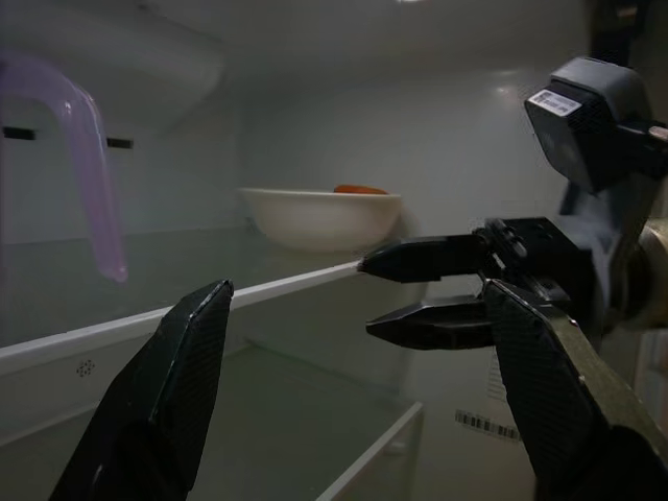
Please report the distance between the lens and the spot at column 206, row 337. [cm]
approximately 8.6 cm

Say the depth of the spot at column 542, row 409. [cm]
approximately 7.8 cm

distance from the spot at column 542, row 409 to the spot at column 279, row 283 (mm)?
approximately 221 mm

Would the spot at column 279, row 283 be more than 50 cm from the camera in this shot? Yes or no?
no

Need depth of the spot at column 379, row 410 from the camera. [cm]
approximately 44.8 cm

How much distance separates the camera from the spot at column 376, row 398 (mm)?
approximately 468 mm

